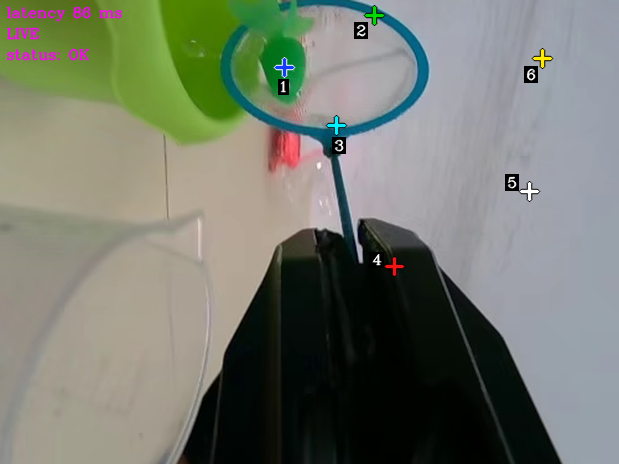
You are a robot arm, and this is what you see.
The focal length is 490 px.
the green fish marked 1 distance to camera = 0.175m
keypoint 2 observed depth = 0.189m
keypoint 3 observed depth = 0.167m
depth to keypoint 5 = 0.707m
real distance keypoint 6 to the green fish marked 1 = 0.606m
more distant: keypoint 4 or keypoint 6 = keypoint 6
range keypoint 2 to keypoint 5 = 0.596m
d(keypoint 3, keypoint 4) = 0.106m
